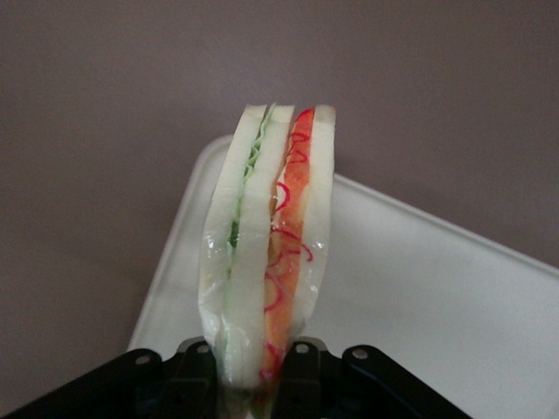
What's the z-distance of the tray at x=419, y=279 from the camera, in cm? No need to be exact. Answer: ~28 cm.
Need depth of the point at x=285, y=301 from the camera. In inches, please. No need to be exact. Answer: ~5 in.
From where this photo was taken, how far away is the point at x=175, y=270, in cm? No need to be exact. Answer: ~28 cm.
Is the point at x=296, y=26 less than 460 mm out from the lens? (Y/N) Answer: Y.
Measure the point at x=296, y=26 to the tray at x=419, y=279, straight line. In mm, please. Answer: ~219 mm.
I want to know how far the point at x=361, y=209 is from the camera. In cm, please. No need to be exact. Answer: ~27 cm.
